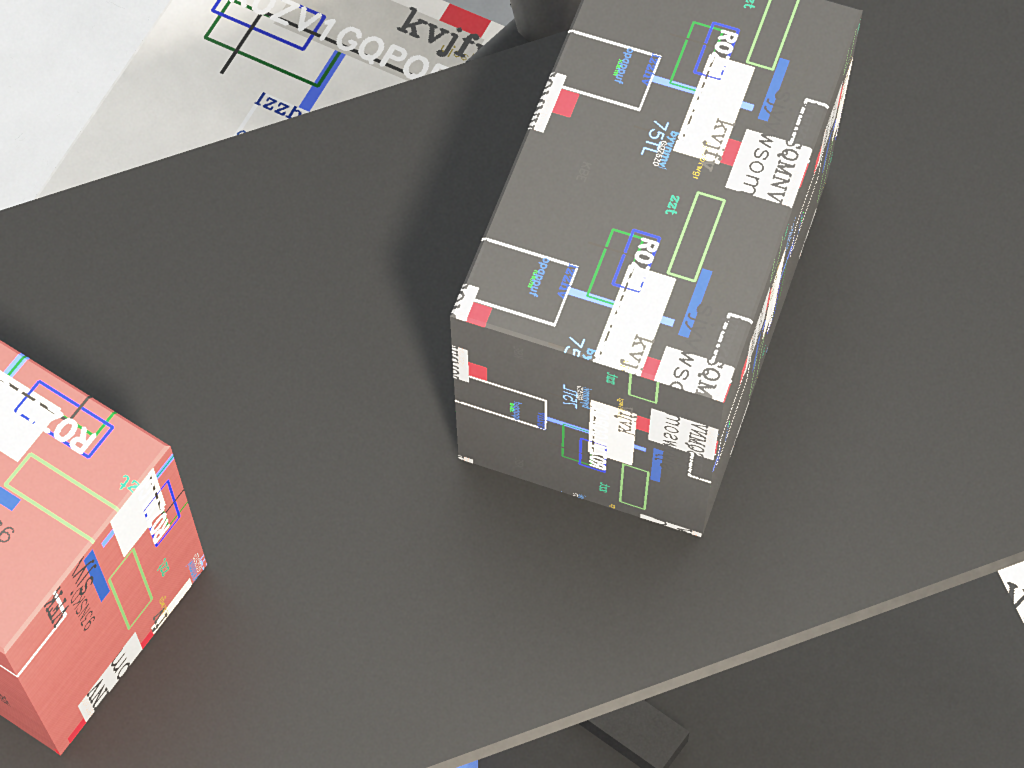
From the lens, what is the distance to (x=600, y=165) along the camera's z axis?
1.927ft

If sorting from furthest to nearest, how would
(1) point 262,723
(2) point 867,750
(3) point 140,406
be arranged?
1. (2) point 867,750
2. (3) point 140,406
3. (1) point 262,723

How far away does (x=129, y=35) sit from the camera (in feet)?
6.945

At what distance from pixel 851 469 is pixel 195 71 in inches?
19.32

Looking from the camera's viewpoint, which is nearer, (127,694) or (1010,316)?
(127,694)

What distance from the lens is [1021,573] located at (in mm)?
945

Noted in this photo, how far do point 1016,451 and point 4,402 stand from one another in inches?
10.24

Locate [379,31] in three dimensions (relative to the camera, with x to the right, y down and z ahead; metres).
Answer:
(-0.057, -0.151, 1.057)

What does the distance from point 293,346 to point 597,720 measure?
29.0cm

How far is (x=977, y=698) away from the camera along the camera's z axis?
91.4 cm

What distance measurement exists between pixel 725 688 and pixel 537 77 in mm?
307

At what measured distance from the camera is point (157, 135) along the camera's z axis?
1.035 meters

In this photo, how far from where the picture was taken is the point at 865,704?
2.995ft

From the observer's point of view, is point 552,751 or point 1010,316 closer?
point 1010,316

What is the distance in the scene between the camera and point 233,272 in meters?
0.667

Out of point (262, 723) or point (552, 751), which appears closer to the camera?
point (262, 723)

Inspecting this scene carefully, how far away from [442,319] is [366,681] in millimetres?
104

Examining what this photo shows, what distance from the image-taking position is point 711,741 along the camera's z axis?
2.975 ft

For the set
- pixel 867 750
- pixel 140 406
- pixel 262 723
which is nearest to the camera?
pixel 262 723

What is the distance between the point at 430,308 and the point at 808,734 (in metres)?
0.316

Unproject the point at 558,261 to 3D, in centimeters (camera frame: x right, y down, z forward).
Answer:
(1.1, -2.9, 57.6)

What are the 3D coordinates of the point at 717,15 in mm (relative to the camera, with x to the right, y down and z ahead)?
(51, -91, 606)

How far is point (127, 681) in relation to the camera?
61.6cm
